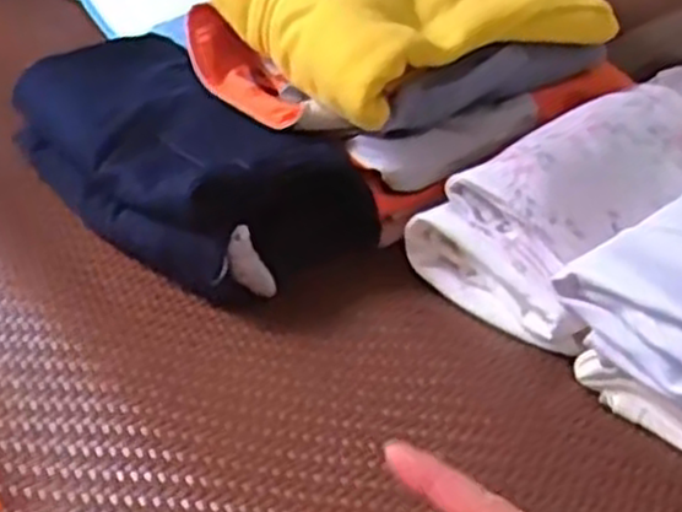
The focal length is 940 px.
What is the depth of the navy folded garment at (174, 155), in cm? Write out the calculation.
Endpoints: (29, 66), (342, 255)
True size: about 26.5 cm
Size in the image = sqrt((342 - 29)^2 + (255 - 66)^2) = 366 px
Distance from the camera = focal length * true size / size in the image = 940 * 26.5 / 366 = 68.1 cm
